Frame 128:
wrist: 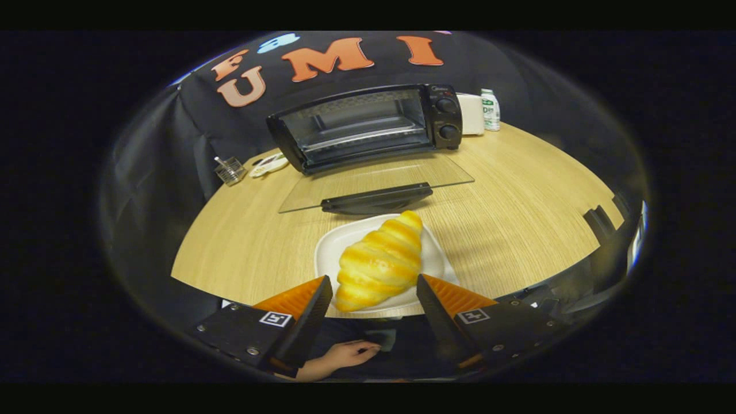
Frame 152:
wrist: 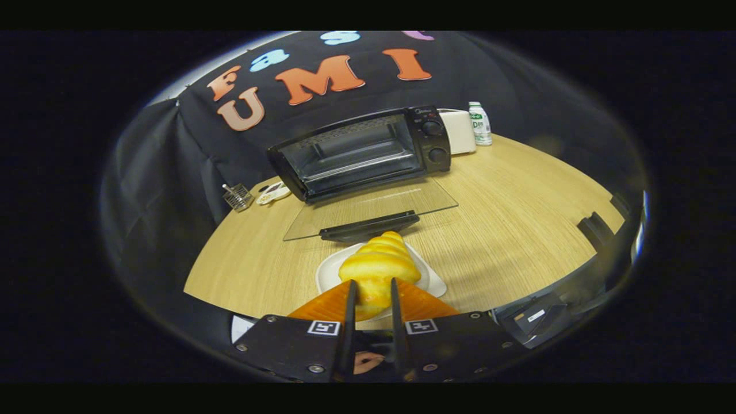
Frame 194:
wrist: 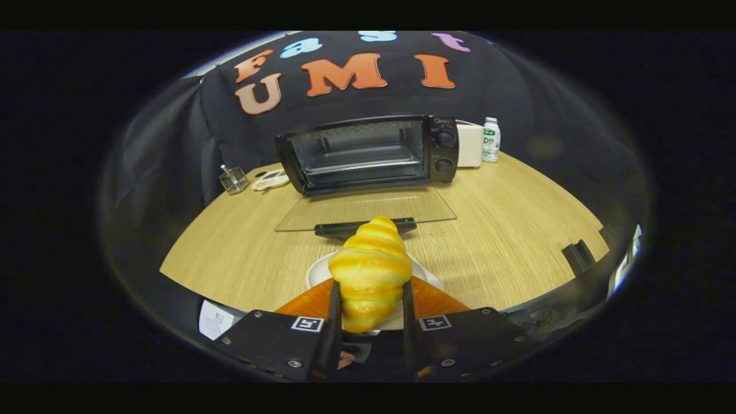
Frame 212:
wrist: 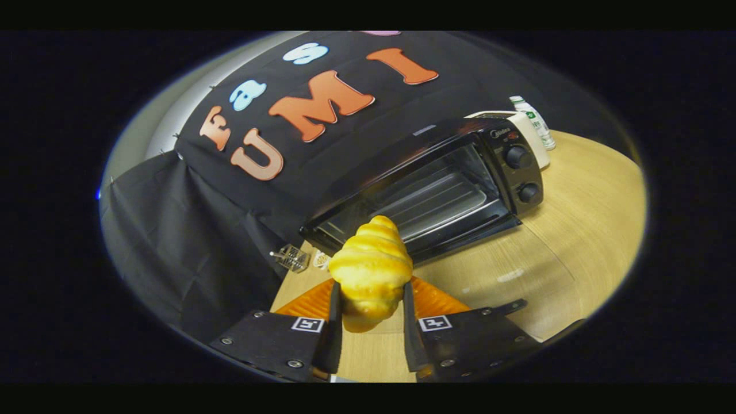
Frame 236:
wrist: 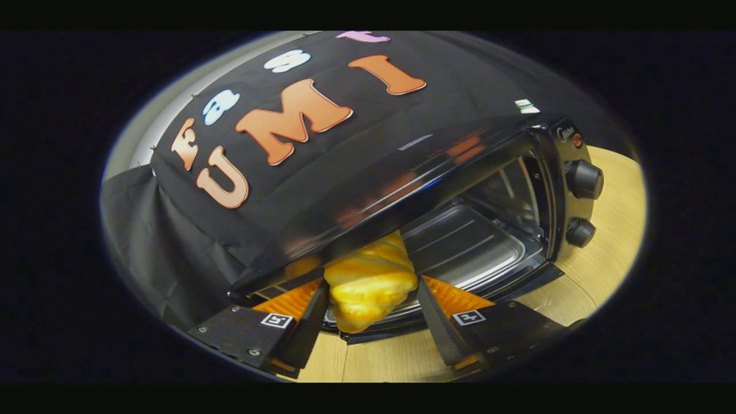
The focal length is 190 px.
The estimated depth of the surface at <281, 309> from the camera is 3 inches.
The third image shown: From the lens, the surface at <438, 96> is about 26 inches away.
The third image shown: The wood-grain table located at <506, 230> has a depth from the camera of 10 inches.
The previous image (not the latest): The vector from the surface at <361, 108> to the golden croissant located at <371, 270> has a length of 29 inches.
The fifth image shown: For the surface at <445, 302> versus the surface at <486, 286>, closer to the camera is the surface at <445, 302>.
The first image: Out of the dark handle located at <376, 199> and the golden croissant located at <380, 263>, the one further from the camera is the dark handle.
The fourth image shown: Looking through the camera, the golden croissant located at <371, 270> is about 5 inches away.
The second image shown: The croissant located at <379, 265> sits 6 inches from the camera.
